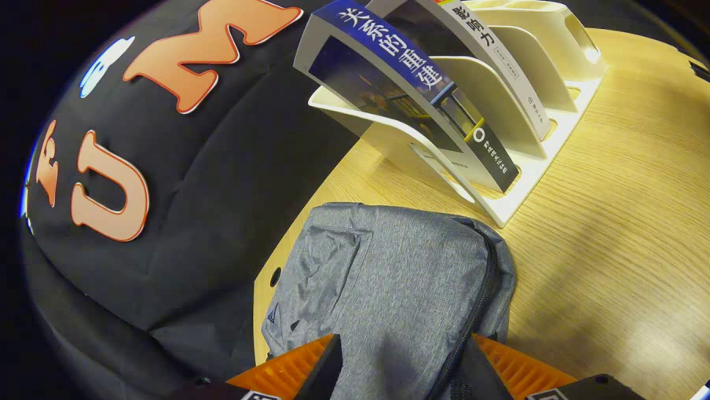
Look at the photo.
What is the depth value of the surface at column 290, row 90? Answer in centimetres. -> Roughly 54 cm from the viewpoint.
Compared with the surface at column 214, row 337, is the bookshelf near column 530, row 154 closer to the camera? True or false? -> true
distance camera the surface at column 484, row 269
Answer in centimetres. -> Depth: 15 cm.
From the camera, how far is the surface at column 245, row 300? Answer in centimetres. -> Somewhere near 73 cm.
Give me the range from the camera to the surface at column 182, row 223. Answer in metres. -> 0.57 m, roughly.
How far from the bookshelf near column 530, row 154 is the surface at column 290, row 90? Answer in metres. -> Looks like 0.53 m.
